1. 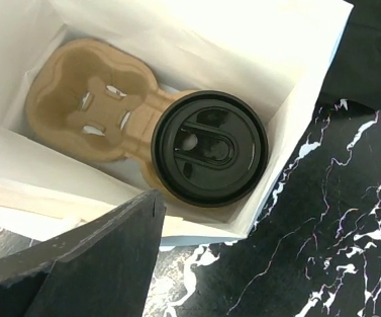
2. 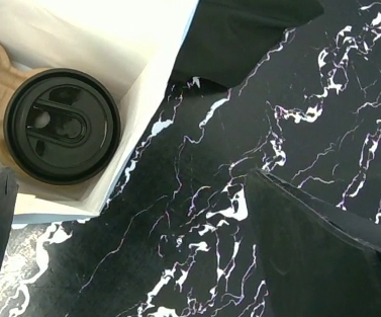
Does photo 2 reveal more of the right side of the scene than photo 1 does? Yes
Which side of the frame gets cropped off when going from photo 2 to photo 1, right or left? Right
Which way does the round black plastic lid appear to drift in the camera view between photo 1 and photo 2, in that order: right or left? Left
